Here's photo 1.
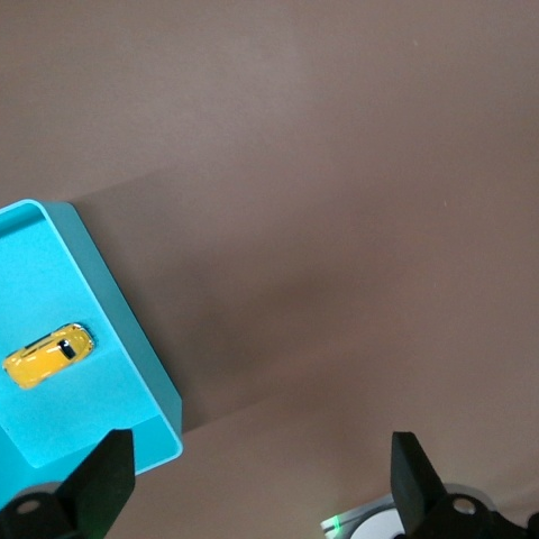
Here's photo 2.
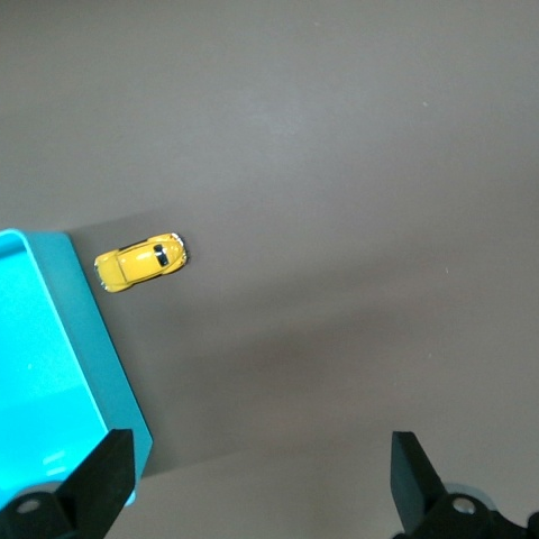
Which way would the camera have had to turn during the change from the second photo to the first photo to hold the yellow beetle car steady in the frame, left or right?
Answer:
left
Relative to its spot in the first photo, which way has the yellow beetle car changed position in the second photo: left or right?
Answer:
right
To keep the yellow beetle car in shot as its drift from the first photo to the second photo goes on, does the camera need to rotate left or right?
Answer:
right
